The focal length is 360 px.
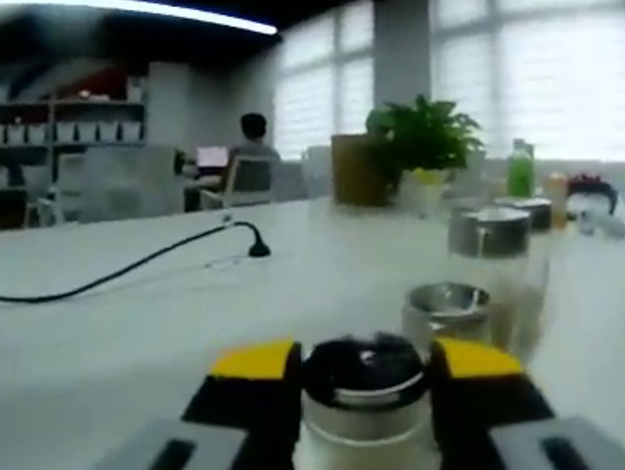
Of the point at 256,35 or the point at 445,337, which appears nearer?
the point at 445,337

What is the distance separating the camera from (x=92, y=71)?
392.6 centimetres

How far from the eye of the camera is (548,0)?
1.681 meters

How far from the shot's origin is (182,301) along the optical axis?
390 mm

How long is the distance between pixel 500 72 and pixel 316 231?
229.5 cm

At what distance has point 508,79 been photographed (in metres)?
2.119

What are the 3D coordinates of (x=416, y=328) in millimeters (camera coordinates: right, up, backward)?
(49, -46, -160)

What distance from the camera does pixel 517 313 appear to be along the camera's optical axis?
0.201m

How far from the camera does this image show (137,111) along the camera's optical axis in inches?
174.41

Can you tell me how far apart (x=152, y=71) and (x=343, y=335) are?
549.7 centimetres

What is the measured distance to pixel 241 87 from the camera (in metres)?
5.152

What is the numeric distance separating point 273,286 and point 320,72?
3790 mm

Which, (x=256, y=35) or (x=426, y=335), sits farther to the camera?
(x=256, y=35)

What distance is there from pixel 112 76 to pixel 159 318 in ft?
17.233

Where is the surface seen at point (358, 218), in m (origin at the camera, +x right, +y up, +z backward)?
(0.127, 0.046, -0.965)

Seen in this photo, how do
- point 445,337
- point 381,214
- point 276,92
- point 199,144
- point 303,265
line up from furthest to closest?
1. point 199,144
2. point 276,92
3. point 381,214
4. point 303,265
5. point 445,337

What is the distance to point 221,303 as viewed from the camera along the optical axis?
389 mm
